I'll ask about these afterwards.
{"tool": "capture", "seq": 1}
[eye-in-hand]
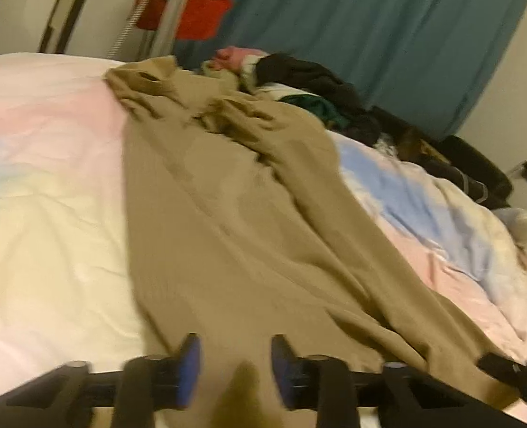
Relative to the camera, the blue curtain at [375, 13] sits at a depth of 150 centimeters.
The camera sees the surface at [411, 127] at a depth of 161 centimeters.
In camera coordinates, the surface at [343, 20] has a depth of 151 centimeters.
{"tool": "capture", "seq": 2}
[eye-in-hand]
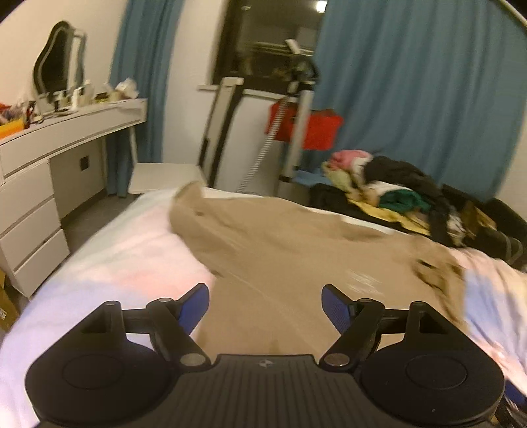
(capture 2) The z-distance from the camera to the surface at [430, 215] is 108 centimeters.
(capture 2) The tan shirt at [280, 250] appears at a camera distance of 39 centimeters.
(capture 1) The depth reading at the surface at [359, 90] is 174 centimeters.
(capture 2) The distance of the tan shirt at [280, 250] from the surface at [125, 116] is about 135 centimeters.
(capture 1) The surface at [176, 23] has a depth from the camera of 112 centimeters.
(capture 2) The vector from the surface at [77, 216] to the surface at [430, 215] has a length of 220 centimeters.
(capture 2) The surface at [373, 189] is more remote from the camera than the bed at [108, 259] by 80 centimeters.
